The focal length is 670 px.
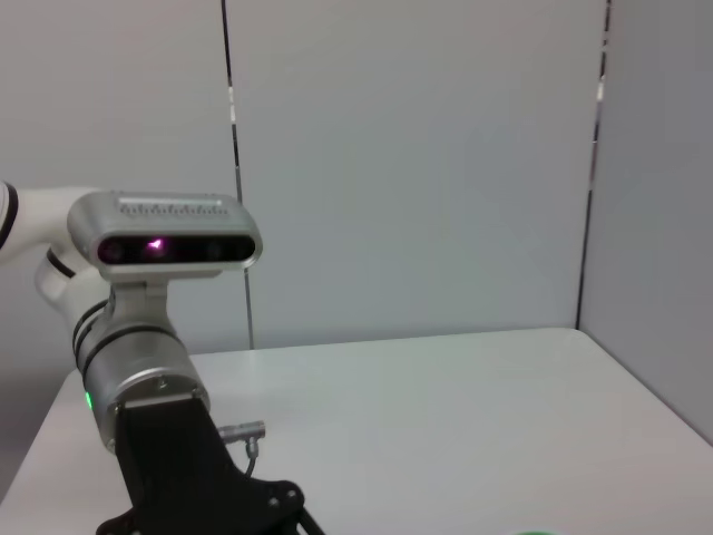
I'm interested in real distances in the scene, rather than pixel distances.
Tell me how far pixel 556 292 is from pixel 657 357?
172 mm

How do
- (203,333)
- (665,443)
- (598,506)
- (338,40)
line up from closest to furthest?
1. (598,506)
2. (665,443)
3. (338,40)
4. (203,333)

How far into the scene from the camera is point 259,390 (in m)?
0.701

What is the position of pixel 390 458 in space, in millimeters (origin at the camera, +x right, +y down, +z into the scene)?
(23, 165, 590)

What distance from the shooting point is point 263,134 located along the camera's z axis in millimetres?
724

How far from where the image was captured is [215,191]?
0.740 meters

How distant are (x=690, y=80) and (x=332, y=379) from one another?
447mm

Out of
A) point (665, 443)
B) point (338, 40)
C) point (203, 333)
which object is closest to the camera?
point (665, 443)

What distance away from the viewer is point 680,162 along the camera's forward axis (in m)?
0.624

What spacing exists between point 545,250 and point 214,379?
0.412 m

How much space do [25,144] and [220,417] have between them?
1.129ft

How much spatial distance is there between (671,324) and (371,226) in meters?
0.327

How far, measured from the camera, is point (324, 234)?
0.771m

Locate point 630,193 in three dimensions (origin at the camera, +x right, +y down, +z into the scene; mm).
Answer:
(278, -79, 711)

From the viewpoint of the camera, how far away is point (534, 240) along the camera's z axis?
2.638 feet

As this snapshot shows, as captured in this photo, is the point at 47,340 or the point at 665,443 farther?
the point at 47,340

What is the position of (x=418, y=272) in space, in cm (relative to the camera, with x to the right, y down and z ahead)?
(6.5, 0.4, 80.1)

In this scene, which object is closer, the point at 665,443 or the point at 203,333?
the point at 665,443

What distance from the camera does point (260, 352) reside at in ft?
2.566

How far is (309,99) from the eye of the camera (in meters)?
0.717

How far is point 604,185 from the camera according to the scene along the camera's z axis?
763 millimetres

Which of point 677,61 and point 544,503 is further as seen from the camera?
point 677,61

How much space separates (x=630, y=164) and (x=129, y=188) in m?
0.528
